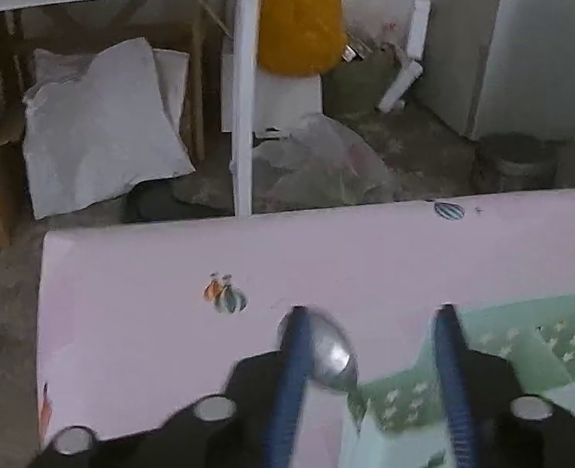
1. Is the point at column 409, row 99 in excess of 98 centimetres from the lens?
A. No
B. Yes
B
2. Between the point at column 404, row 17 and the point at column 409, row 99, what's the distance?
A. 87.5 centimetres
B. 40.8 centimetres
B
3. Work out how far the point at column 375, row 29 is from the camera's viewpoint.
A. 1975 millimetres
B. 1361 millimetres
A
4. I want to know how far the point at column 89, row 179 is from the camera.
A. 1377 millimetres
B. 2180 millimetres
A
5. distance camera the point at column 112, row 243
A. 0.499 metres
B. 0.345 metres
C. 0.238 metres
A
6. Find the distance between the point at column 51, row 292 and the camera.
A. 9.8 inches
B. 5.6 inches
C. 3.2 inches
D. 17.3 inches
D
